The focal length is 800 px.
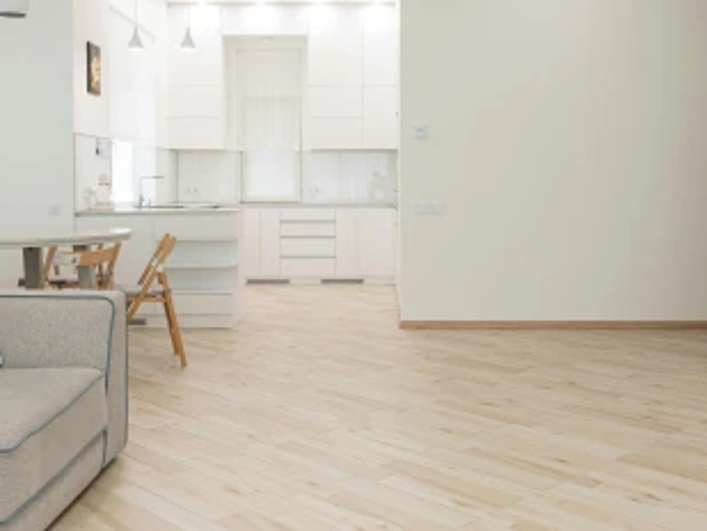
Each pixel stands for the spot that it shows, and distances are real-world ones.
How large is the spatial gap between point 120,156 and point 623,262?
4.46 m

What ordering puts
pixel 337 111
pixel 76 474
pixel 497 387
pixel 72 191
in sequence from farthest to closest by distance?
1. pixel 337 111
2. pixel 72 191
3. pixel 497 387
4. pixel 76 474

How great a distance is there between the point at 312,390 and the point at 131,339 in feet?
6.28

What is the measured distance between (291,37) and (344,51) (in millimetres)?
882

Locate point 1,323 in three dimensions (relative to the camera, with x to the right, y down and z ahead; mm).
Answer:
(-1275, 207, 2783)

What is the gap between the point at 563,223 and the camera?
6253 mm

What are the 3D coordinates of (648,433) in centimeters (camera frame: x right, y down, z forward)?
(126, 71, 375)

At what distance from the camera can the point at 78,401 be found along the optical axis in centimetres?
256

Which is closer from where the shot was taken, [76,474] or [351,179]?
[76,474]

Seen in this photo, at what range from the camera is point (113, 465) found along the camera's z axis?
3100mm

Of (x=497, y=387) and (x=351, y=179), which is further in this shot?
(x=351, y=179)

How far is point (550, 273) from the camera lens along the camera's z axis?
6.30 metres

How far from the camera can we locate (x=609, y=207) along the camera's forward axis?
246 inches

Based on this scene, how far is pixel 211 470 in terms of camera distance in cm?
310

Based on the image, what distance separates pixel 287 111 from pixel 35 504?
24.8ft

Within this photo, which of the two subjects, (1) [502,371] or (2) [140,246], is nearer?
(1) [502,371]

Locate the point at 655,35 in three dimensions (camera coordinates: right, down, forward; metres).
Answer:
(2.21, -1.74, 6.15)

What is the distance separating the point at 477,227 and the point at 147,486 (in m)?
3.85

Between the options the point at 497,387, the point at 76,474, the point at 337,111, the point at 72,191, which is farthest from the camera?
the point at 337,111

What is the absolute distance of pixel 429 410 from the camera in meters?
4.03

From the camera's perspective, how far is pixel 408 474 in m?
3.14

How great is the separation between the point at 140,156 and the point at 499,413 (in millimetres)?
5233

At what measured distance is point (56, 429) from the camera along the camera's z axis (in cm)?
235
